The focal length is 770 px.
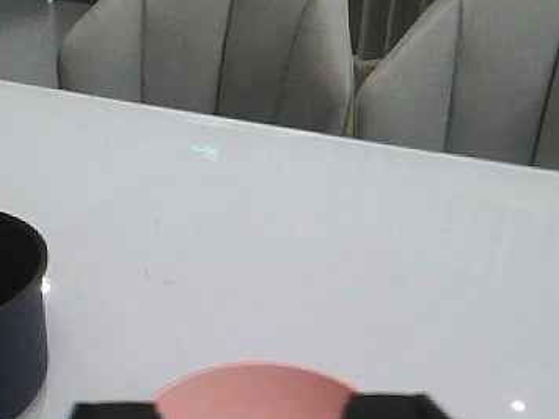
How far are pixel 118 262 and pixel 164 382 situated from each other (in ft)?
0.541

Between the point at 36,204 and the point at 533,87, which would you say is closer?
the point at 36,204

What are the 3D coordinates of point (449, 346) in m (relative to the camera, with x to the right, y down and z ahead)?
(0.119, 0.096, 0.545)

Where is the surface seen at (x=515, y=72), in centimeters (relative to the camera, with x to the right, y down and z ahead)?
(33.2, -19.1, 112.7)

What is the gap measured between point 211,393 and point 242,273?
0.727 feet

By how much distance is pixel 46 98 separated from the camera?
101.4cm

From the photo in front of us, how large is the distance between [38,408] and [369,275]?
0.945 feet

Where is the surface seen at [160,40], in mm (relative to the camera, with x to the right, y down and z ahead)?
(-193, -275, 1263)

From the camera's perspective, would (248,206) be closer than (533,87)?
Yes

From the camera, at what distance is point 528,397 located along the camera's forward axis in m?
0.498

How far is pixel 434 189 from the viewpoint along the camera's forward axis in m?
0.802

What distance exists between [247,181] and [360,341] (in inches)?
11.67

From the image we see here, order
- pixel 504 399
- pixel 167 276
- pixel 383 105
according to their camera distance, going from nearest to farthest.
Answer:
pixel 504 399
pixel 167 276
pixel 383 105

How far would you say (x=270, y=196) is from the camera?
30.05 inches

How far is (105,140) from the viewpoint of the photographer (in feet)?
2.889

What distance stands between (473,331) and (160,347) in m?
0.224

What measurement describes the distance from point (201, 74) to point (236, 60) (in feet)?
0.210

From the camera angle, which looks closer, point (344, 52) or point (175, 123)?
point (175, 123)

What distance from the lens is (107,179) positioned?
0.778 metres

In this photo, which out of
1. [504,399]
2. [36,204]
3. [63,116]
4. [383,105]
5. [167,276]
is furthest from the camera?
[383,105]

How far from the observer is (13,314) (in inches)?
16.26

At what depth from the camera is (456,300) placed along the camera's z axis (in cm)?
60.2

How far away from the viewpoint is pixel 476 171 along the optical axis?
0.854 metres
